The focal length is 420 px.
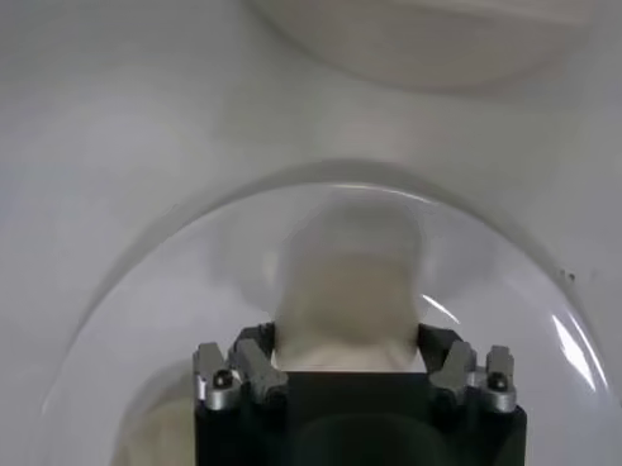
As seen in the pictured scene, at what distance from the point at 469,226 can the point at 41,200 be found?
0.254m

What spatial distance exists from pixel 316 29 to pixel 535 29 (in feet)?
0.502

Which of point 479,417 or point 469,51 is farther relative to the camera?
point 469,51

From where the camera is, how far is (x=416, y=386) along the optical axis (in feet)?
0.517

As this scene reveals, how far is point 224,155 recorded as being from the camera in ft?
0.868

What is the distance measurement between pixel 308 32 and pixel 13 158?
0.199 metres

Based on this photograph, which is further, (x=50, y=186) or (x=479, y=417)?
(x=50, y=186)

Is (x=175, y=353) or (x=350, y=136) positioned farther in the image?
(x=350, y=136)

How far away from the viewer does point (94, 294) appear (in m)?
0.246

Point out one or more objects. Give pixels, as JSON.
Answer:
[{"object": "baozi", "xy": [345, 294]}]

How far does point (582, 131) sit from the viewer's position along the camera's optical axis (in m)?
0.277

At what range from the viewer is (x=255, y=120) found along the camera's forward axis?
10.60 inches

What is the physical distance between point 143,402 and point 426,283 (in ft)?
0.569

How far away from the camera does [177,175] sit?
0.261 metres

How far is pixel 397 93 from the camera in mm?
276

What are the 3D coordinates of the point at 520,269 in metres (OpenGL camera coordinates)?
(0.125, -0.022, -0.246)

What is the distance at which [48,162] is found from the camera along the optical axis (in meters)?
0.257

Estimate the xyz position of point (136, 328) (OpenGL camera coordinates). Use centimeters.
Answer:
(-9.5, -5.2, -23.1)
